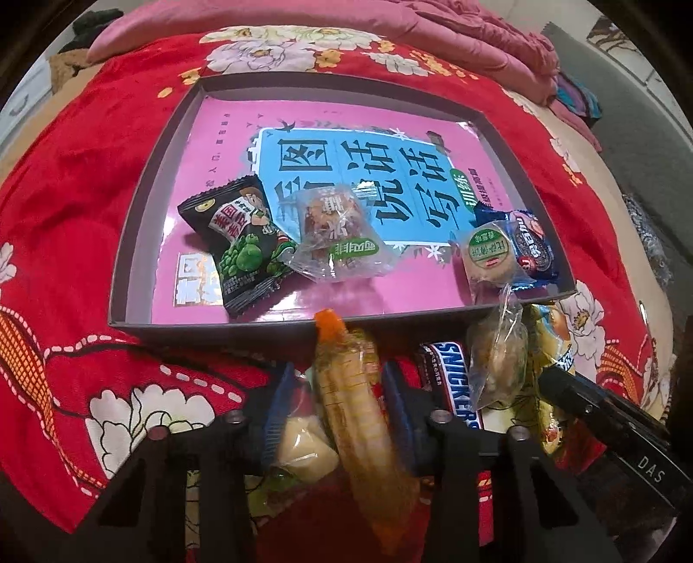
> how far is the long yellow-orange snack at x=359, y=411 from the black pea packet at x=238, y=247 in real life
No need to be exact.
About 0.09 meters, straight-line.
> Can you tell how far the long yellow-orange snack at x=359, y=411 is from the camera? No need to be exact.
It's roughly 0.09 meters from the lens.
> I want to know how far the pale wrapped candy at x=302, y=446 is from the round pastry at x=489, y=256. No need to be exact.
Around 0.14 meters, point to point.
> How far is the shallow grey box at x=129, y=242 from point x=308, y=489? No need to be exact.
Approximately 0.15 meters.
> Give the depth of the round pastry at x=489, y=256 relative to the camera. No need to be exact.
Maybe 0.14 meters.
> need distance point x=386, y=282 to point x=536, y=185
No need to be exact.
Roughly 0.24 meters.
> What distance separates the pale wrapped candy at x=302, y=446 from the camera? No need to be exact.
Around 0.09 meters.
